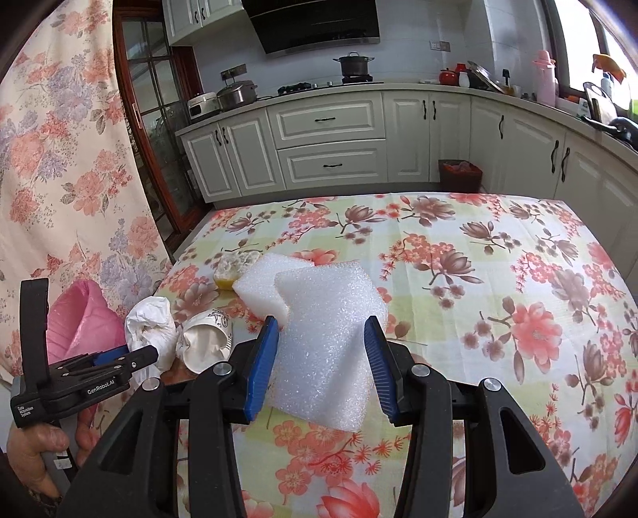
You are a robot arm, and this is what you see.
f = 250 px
Relative to the camera, is the spot at pixel (209, 205) farther off than the spot at pixel (215, 170)? Write 1 for yes and 0 for no.
1
Please report the distance between the lens and the spot at pixel (285, 125).
1.4 meters
I want to know how far the spot at pixel (194, 187) is from the camera.
1.9 meters
Is the spot at pixel (425, 432) at less than 0.084 meters from the camera? Write 1 for yes and 0 for no.
1
distance camera the spot at pixel (473, 141)
1.2 meters
